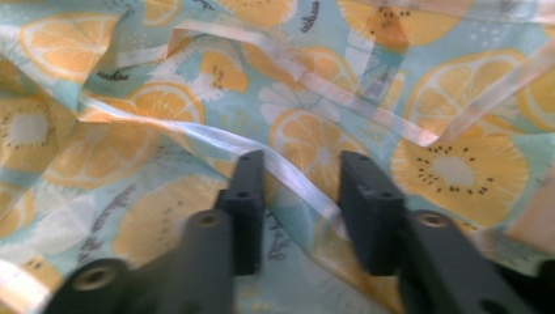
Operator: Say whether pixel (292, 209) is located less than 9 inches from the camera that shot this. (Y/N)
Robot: Y
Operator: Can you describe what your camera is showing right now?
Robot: Two dark gripper fingers are in front of crumpled light blue fabric printed with orange and yellow fruit slices, with shiny pale ribbon-like strips running across it.
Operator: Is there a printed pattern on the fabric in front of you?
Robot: Yes, the fabric has a printed pattern on it.
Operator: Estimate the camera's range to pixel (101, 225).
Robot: 3.8 inches
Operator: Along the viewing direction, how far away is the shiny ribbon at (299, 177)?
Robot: 4.2 inches
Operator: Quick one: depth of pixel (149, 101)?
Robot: 6.0 inches
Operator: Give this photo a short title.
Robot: Gripper over fruit-print fabric
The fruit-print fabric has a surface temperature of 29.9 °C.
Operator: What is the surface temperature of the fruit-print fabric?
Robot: The fruit-print fabric's surface temperature is 29.9 °C.
